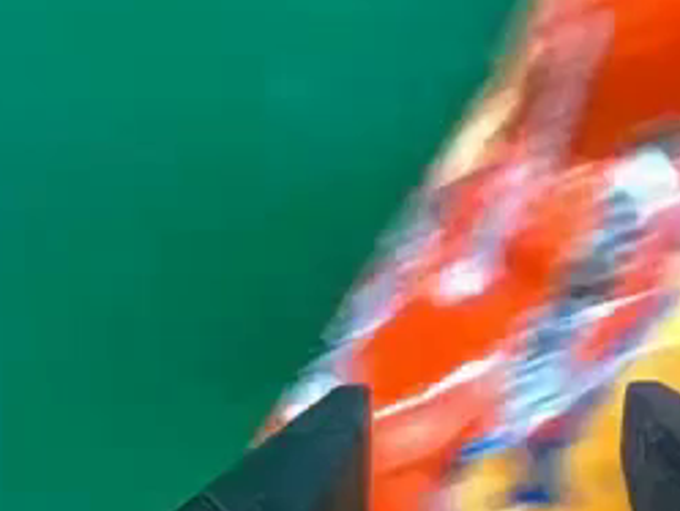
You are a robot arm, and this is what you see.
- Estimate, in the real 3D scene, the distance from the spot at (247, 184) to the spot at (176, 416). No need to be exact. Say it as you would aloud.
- Four centimetres.
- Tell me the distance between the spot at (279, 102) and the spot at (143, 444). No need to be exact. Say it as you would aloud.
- Six centimetres.
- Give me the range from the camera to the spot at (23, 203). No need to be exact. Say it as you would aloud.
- Sixteen centimetres.
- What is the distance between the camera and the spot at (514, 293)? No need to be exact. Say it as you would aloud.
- Eleven centimetres.
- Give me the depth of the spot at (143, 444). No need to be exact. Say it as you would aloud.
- Sixteen centimetres.
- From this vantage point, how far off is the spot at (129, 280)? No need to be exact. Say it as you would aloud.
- Sixteen centimetres.
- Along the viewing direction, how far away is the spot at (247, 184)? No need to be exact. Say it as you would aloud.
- Sixteen centimetres.
